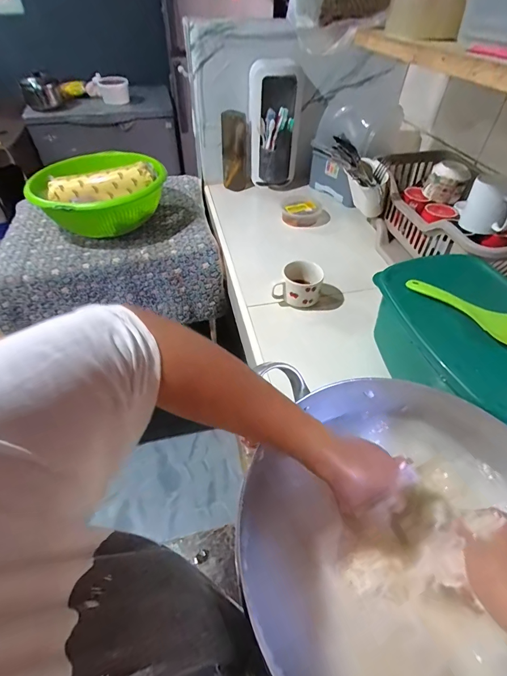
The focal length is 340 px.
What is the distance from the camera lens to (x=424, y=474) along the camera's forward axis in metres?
0.427

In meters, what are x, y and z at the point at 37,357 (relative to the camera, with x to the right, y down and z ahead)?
(-0.128, 0.012, 0.202)

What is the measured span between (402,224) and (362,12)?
20.17 inches

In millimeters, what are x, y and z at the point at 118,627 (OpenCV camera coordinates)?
(-73, 156, 184)

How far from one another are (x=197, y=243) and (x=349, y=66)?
2.050 feet

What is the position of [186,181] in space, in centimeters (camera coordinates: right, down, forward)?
(-22.7, -53.2, 116.2)

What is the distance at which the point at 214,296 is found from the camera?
91.4cm

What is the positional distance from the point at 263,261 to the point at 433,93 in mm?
631

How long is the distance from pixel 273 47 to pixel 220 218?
0.420 meters

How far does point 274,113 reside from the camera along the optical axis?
926mm

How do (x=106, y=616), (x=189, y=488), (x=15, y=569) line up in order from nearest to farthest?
(x=15, y=569)
(x=106, y=616)
(x=189, y=488)

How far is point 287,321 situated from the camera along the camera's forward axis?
29.26 inches

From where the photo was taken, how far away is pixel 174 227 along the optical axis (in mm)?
943

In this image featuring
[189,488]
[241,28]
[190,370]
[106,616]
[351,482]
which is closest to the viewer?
[106,616]

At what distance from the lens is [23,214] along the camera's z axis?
0.991 m

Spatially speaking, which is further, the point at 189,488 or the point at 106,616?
the point at 189,488

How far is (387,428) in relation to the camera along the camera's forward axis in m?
0.446

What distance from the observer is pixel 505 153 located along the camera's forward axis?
75.8 centimetres

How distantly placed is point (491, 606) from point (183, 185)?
1209 mm

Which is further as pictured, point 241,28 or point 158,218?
point 158,218

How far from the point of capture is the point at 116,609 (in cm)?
19.1

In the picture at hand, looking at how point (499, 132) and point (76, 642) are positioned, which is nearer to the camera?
point (76, 642)

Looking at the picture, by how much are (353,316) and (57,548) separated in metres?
0.659
